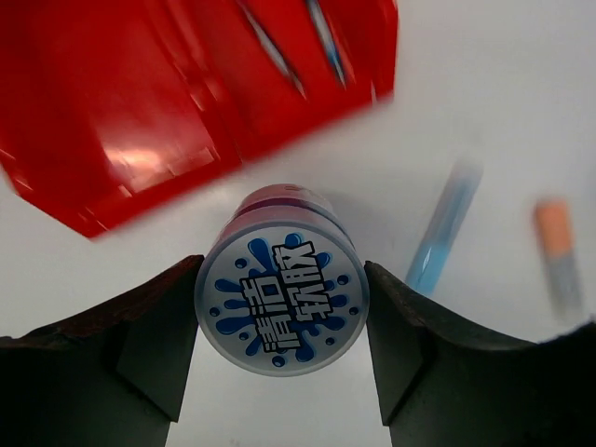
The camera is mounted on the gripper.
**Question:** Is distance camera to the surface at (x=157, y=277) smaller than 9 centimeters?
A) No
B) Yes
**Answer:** A

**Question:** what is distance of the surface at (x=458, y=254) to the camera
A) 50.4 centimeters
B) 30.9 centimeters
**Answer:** B

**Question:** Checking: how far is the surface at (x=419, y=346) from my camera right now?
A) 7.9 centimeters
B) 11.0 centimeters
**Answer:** A

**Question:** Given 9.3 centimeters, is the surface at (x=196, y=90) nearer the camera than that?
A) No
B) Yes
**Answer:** A

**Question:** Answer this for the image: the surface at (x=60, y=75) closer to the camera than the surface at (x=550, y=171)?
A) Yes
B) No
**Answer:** A

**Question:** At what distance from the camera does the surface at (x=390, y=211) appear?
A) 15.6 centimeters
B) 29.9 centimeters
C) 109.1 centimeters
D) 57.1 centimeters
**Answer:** B

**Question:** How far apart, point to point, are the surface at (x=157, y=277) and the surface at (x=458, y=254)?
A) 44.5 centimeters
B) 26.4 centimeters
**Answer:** B

